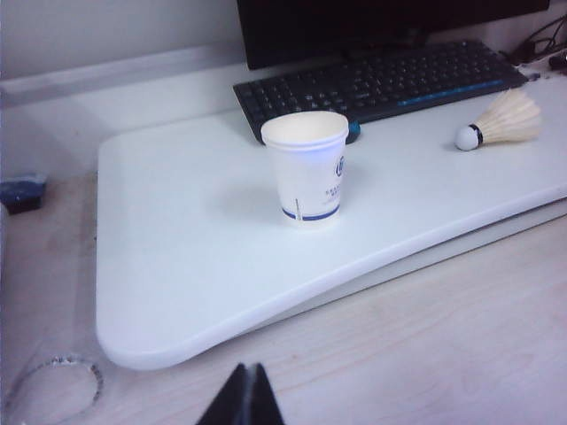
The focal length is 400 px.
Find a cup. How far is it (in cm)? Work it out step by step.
Pixel: (306, 168)
Opposite edges: (300, 112), (327, 217)
Apparent size = √((327 − 300)² + (217 − 112)²) = 108 px
Real size ≈ 9.6 cm
Distance from the camera = focal length × real size / apparent size = 400 × 9.6 / 108 = 35.6 cm
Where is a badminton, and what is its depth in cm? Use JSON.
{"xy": [500, 121], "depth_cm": 45.7}
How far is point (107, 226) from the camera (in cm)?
40.9
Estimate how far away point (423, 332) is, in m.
0.334
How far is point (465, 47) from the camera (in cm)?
68.1
